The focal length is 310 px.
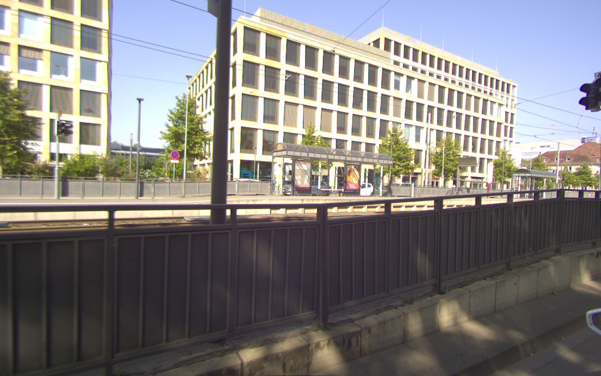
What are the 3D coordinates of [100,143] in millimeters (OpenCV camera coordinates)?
(-24988, -5535, 38078)

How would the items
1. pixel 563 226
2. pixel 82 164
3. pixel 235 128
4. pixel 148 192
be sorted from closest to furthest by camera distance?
pixel 563 226, pixel 148 192, pixel 82 164, pixel 235 128

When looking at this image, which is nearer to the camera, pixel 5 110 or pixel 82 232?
pixel 82 232

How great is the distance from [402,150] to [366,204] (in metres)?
24.5

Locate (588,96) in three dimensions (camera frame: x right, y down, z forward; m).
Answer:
(6.00, -1.90, 6.48)

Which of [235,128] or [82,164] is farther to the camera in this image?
[235,128]

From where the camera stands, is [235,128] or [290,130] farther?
[290,130]

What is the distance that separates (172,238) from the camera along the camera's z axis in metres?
5.00

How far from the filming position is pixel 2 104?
1988 centimetres

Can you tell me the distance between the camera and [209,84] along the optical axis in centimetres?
206

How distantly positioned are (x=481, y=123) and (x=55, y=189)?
68334mm

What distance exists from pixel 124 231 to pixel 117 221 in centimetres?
169

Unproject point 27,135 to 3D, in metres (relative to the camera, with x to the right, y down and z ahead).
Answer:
(-19.27, -3.70, 21.53)

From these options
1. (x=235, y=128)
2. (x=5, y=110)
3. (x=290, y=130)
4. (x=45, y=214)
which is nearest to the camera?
(x=45, y=214)

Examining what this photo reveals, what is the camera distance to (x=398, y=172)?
40284 millimetres

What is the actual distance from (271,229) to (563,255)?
15.3 feet

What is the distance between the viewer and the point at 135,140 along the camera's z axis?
1466cm

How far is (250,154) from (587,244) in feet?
111

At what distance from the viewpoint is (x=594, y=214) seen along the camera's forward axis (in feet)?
17.9

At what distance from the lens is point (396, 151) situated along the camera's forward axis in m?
38.1

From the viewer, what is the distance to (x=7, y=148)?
64.3 ft

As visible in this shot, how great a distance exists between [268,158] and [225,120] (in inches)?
278

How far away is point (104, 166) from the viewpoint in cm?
2986
